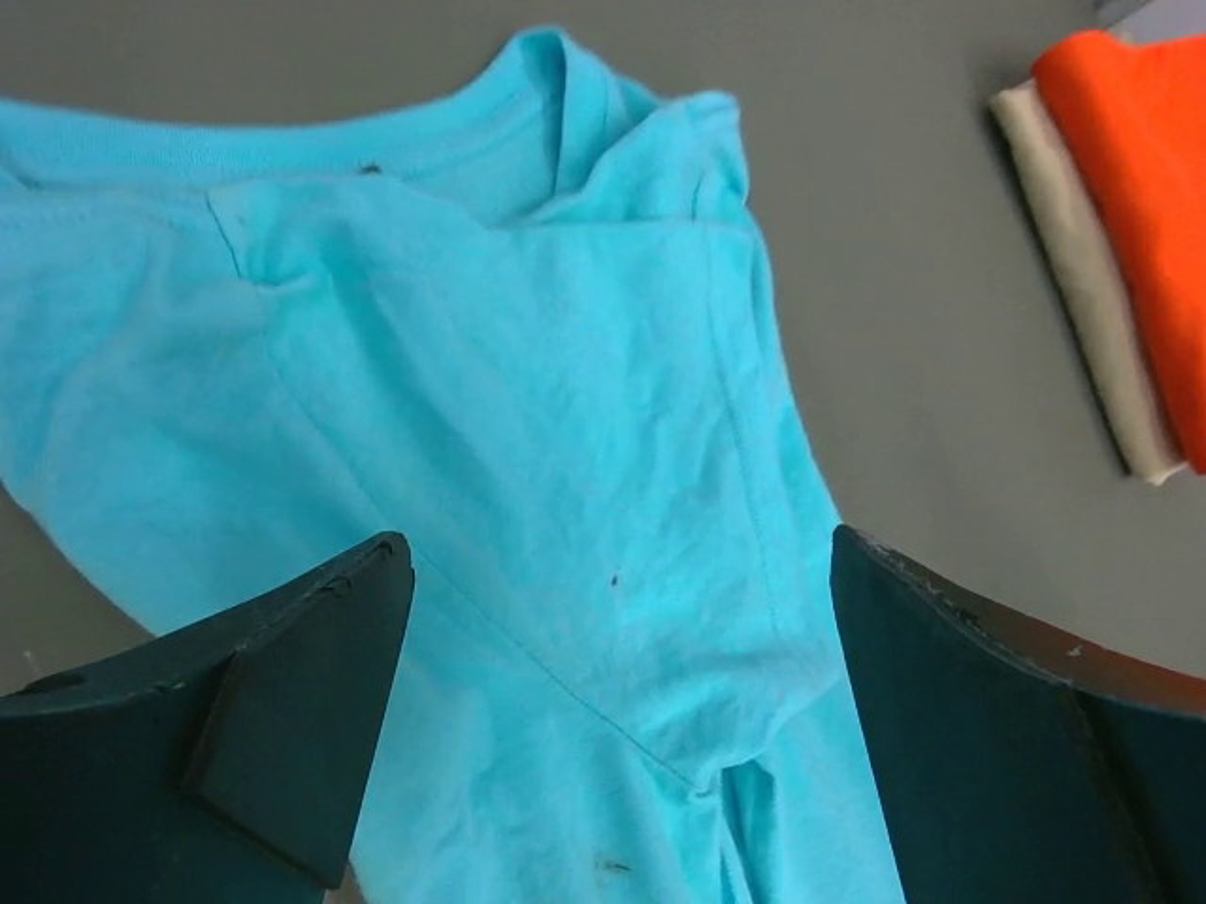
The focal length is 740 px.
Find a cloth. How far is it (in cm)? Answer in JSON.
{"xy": [496, 347], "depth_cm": 21.9}
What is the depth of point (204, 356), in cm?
17.6
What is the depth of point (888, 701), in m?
0.116
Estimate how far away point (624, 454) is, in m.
0.238
